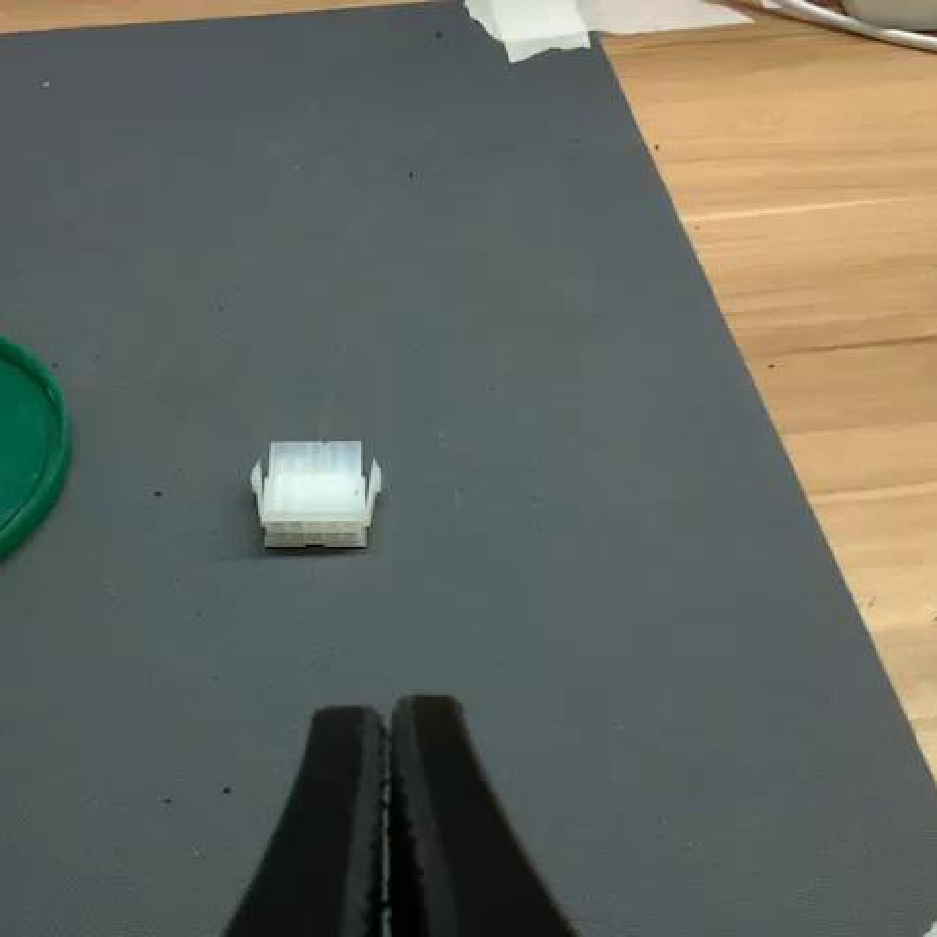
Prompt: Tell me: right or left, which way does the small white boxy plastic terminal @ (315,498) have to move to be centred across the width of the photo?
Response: right

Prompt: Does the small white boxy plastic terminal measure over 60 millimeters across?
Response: No.

